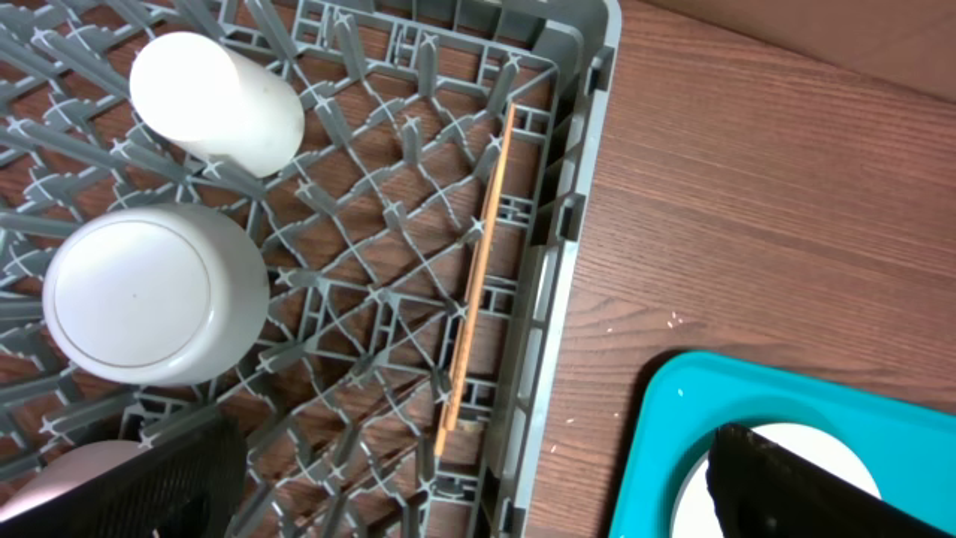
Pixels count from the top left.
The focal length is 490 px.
(1) Does the end effector need a leftward or rightward shift to align with the grey dish rack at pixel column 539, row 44?
Solution: right
(2) Compute the distance along the gripper's forward axis from the finger tips to the wooden chopstick. [meters] Digits only.
Solution: 0.246
(3) Determine if the end effector, advanced 0.2 metres along its pointing direction, would still be short of the grey dish rack.
Solution: Yep
